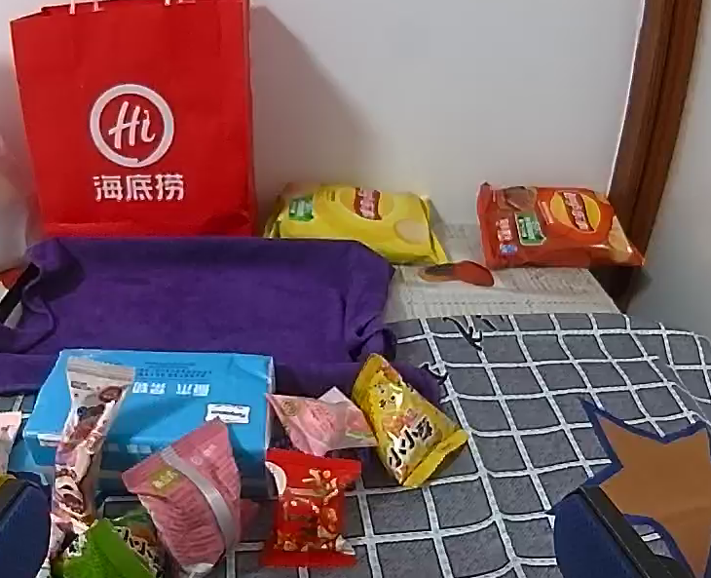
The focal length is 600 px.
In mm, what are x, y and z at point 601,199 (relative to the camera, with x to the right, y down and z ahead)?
(302, -111, 688)

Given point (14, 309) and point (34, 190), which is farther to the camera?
point (34, 190)

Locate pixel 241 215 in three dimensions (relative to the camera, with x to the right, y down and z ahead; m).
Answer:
(-0.112, -0.073, 0.585)

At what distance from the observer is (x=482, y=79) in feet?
2.13

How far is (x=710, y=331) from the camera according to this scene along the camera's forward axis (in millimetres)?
585

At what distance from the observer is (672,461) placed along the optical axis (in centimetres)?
40.4

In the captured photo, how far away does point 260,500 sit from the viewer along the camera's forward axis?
1.177 feet

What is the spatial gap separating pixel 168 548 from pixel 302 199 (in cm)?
42.4

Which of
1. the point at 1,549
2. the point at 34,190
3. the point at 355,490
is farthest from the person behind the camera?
the point at 34,190

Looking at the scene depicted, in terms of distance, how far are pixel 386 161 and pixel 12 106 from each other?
444 millimetres

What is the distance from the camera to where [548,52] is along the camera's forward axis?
637mm

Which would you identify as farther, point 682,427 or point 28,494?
point 682,427

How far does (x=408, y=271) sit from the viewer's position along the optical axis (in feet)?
2.06

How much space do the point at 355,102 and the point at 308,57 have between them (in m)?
0.07

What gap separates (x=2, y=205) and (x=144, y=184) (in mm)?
163

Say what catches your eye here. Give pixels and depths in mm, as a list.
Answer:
- orange chip bag (558, 228): 658 mm
- yellow packet (402, 423): 381 mm
- red packet (310, 511): 323 mm
- yellow chip bag (354, 218): 629 mm

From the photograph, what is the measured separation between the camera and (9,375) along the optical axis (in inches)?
15.88

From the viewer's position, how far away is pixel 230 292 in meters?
0.56
